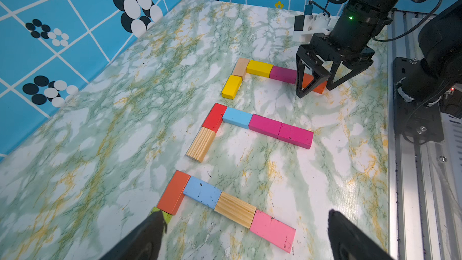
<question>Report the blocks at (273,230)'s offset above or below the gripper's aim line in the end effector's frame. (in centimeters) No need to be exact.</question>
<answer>down 15</answer>
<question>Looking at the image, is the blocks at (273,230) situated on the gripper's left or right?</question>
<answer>right</answer>
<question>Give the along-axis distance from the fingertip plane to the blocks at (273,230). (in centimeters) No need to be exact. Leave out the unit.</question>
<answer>9</answer>
